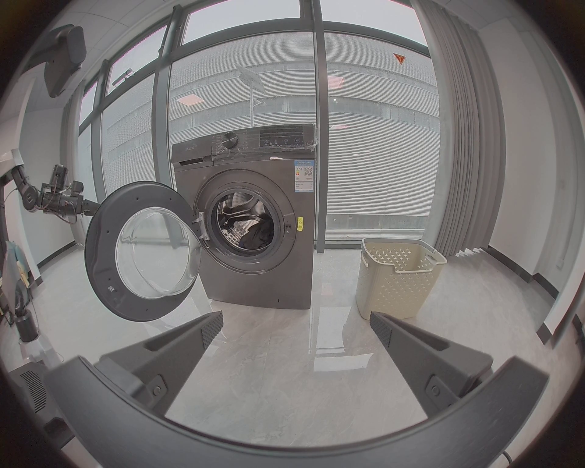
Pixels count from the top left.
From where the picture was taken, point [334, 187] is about 120.0 cm away.
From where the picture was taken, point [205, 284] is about 76.9 cm away.
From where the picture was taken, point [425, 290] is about 57.3 cm away.
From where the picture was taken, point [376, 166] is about 110.0 cm away.
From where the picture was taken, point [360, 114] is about 94.7 cm away.
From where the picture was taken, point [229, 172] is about 54.4 cm away.
